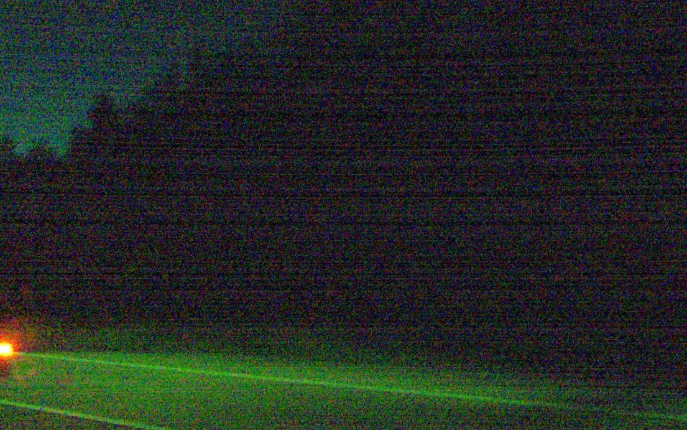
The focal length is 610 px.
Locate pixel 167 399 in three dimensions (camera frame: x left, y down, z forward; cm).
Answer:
(253, 255, 868)

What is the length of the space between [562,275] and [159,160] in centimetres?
3597

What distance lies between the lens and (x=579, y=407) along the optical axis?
7.82m

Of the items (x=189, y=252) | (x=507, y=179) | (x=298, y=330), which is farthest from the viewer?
(x=189, y=252)

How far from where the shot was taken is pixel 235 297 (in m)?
21.2

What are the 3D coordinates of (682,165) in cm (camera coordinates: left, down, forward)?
(-1065, -150, 1902)

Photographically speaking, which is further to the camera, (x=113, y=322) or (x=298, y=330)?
(x=113, y=322)

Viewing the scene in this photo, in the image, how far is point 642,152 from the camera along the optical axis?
893 inches

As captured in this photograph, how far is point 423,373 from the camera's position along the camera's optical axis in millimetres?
11425

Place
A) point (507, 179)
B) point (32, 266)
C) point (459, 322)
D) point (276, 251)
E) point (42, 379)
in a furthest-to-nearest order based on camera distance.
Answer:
point (32, 266) > point (276, 251) > point (507, 179) > point (459, 322) > point (42, 379)

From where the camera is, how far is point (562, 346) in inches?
484

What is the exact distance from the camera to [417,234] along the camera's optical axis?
2092 centimetres

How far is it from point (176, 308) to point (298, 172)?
1636 centimetres

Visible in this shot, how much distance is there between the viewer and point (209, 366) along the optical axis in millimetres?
12829

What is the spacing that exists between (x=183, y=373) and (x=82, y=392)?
247 centimetres

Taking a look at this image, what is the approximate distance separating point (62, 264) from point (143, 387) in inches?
946

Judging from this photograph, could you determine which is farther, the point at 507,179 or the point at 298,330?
the point at 507,179

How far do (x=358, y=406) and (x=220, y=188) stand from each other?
25420mm

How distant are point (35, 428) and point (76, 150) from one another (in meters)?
54.0

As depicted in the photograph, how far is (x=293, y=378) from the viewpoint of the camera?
35.5 feet

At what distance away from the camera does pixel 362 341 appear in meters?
16.2

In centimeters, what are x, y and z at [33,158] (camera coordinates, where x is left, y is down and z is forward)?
(3002, -508, 6164)
